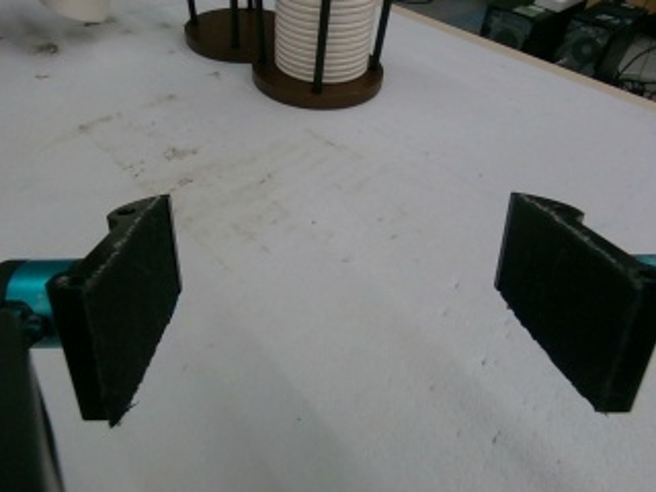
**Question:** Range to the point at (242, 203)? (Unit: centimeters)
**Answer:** 25 centimeters or so.

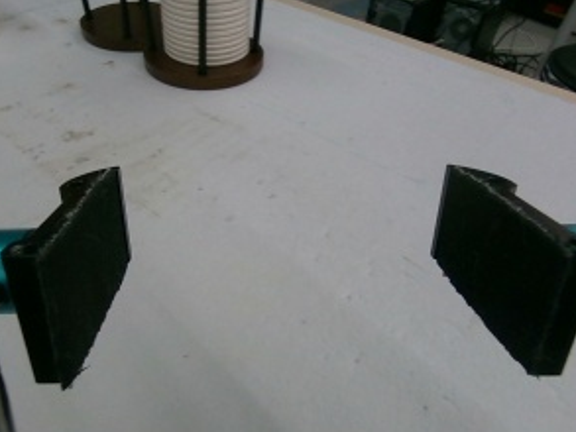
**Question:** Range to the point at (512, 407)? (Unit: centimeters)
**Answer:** 18 centimeters or so.

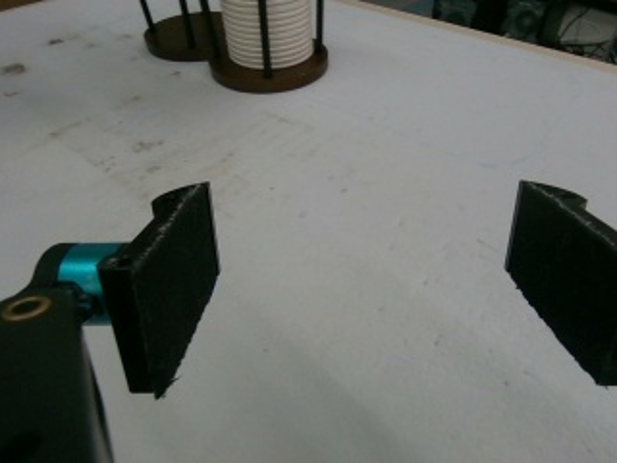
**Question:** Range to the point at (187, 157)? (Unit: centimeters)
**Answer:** 29 centimeters or so.

